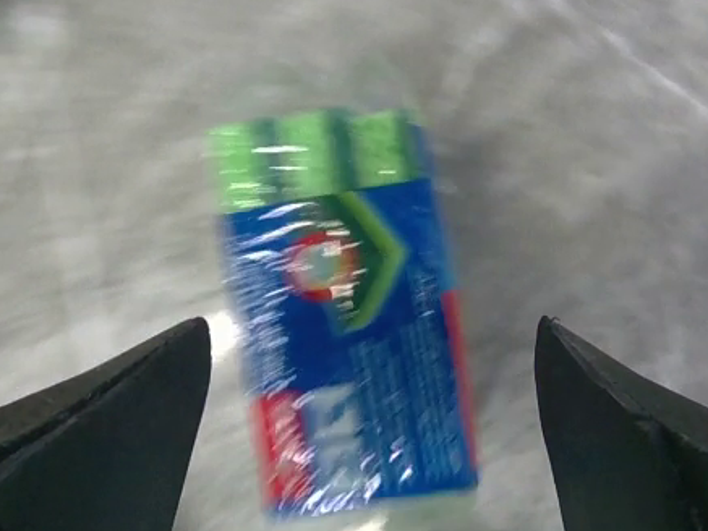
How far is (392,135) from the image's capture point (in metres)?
0.188

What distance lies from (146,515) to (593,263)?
0.633ft

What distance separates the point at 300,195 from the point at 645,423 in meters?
0.124

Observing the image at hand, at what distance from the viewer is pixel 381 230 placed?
185 mm

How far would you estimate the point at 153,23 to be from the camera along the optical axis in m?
0.271

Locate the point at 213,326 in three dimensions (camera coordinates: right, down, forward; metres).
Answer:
(-0.057, 0.025, 0.264)

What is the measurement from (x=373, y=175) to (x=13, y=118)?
0.584 feet

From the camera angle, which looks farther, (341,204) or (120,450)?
(341,204)

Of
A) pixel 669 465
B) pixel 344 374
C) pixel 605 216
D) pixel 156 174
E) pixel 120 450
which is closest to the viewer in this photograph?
pixel 669 465

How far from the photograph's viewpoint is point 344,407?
0.598 ft

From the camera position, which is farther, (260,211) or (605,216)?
(605,216)

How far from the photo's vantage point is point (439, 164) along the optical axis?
25.6 centimetres

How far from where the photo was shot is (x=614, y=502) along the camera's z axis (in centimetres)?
9.3

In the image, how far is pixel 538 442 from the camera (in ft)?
0.814

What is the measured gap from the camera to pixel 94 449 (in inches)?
3.78

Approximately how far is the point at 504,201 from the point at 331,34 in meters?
0.099

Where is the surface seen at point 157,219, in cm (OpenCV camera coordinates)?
(-8.1, -1.9, 26.8)

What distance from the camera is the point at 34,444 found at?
3.23 inches

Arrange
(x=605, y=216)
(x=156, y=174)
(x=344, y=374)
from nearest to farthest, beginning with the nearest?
(x=344, y=374) < (x=605, y=216) < (x=156, y=174)

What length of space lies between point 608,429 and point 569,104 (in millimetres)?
186

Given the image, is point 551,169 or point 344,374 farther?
point 551,169

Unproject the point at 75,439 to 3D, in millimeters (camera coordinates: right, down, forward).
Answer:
(-38, 24, 90)

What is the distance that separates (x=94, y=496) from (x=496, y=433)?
0.184m
